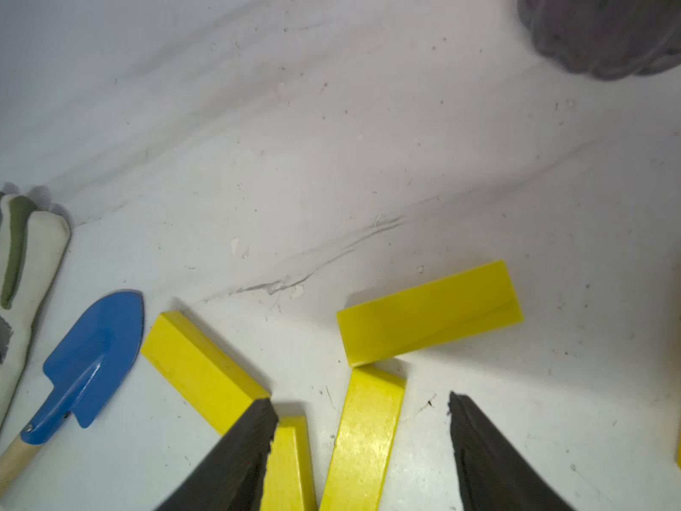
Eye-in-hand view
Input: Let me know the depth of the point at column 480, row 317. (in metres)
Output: 0.138
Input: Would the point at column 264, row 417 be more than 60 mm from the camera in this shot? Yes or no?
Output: Yes.
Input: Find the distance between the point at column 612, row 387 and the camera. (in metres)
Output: 0.127
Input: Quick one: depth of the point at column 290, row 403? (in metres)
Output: 0.180
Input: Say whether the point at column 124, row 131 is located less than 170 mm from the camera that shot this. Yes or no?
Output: No.
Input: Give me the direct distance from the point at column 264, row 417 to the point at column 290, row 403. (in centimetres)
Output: 9.5
